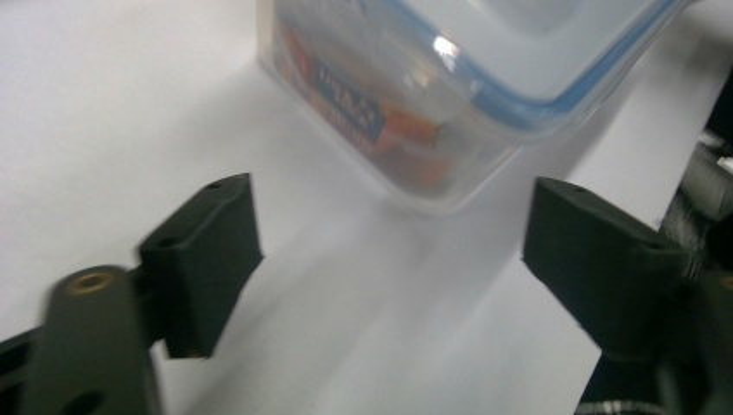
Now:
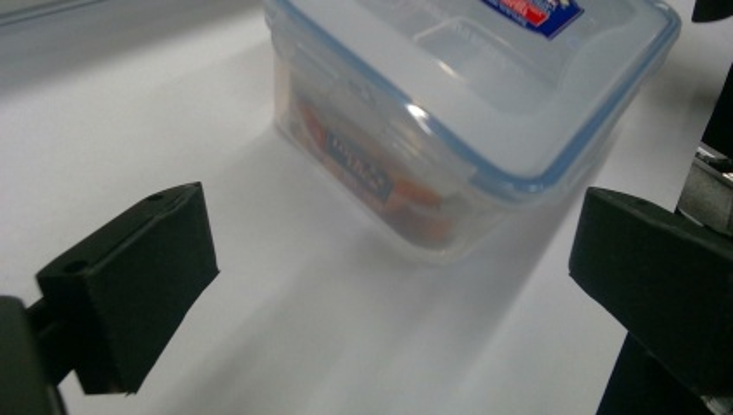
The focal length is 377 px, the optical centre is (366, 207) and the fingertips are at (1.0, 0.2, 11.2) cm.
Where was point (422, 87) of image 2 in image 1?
out of view
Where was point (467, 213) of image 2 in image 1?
[466, 151]
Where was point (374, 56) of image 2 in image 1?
out of view
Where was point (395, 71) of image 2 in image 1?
out of view
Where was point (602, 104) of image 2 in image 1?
[622, 37]
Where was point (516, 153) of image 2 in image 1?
[527, 75]
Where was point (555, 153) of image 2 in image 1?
[570, 79]
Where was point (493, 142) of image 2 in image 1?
[501, 60]
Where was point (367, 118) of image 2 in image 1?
[357, 37]
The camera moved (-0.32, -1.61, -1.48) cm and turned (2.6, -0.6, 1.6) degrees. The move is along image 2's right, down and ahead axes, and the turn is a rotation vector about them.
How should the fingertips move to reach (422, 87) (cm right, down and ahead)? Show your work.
Same point in image 1: out of view, so can't triangulate
Depth ≈ 12.3 cm
Right of the camera = (x − centre x) × depth / focal length = (422 − 366) × 12.3 / 377 = 1.8 cm
Down from the camera = (y − centre y) × depth / focal length = (87 − 207) × 12.3 / 377 = -3.9 cm
Offset = (right, down, depth) − fingertips = (1.8, -3.9, 12.3) − (1.0, 0.2, 11.2) = (0.8, -4.1, 1.1) cm
Is that point where the fingertips would close? no
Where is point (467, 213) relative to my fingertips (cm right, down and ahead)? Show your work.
Same point in image 1: (466, 151)
Lens distortion: small
With the camera's turn undone = (466, 151) rotated by (-2.6, 0.6, -1.6) degrees = (468, 165)
Shift in y = 165 − 213 = -48 px
Pixels from centre = 165 − 207 = -42 px
Depth = (focal length × move down − pixels from centre × move ahead) / shift = (377 × (-1.61) − (-42) × (-1.48)) / (-48) = (-606.97 − 62.16) / (-48) = -669.13 / (-48) = 13.9 cm
Right of the camera = (x − centre x) × depth / focal length = (467 − 366) × 13.9 / 377 = 3.7 cm
Down from the camera = (y − centre y) × depth / focal length = (213 − 207) × 13.9 / 377 = 0.2 cm
Offset = (right, down, depth) − fingertips = (3.7, 0.2, 13.9) − (1.0, 0.2, 11.2) = (2.7, 0.0, 2.7) cm
Is that point where the fingertips would close? no
